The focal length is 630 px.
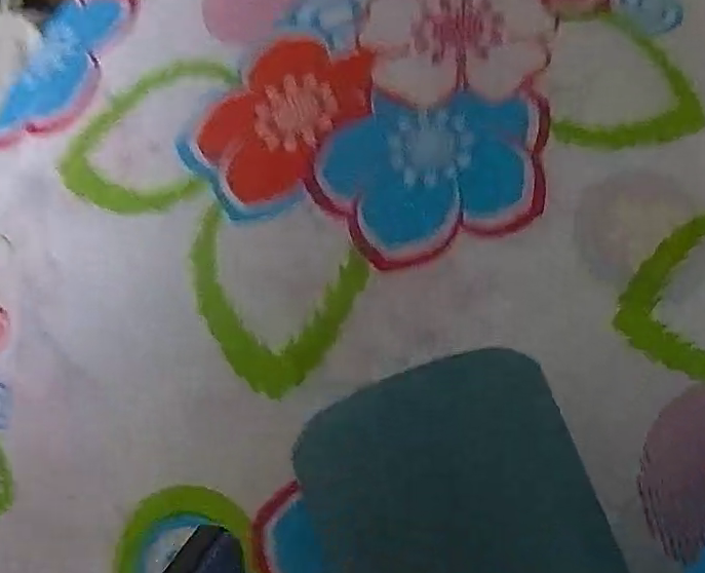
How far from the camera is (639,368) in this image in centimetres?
17.1

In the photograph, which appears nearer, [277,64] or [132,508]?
[132,508]

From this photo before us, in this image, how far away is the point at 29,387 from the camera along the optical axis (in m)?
0.195

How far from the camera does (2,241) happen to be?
0.702 feet

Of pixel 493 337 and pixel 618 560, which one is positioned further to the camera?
pixel 493 337

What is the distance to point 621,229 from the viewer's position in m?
0.184

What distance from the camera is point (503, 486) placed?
0.124 meters

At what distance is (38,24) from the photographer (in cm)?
47.6

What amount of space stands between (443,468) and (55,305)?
14.8 cm

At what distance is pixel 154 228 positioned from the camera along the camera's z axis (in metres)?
0.205

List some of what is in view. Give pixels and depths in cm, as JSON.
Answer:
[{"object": "floral worktop", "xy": [471, 279], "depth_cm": 18.6}, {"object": "dark teal cup", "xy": [481, 567], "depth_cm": 11.7}]

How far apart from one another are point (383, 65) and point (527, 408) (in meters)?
0.135

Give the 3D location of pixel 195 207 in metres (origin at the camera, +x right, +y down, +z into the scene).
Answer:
(-0.053, -0.026, 0.205)

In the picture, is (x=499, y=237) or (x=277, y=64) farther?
(x=277, y=64)

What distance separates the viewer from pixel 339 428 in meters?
0.137

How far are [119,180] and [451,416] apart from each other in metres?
0.149

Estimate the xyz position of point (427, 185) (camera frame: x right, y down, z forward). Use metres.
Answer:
(0.023, -0.032, 0.197)
